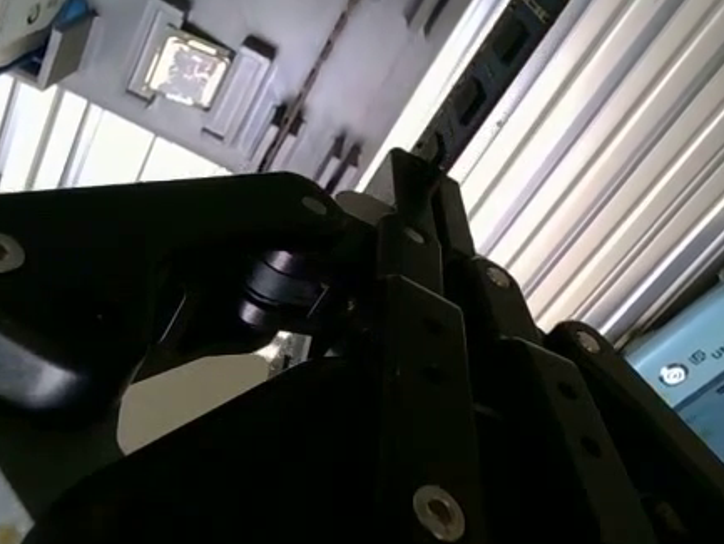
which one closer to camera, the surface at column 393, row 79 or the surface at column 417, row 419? Out of the surface at column 393, row 79 and the surface at column 417, row 419, closest to the camera is the surface at column 417, row 419.
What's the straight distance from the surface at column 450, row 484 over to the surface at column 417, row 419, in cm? Going straight from the surface at column 450, row 484 to the surface at column 417, row 419 covers 0.8 cm.
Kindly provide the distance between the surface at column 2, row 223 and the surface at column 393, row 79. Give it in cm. The distance separating the surface at column 2, row 223 and the surface at column 393, row 79 is roughly 28.5 cm.
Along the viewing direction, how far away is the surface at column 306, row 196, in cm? Measured from the camera, the surface at column 306, row 196 is 10.9 cm away.
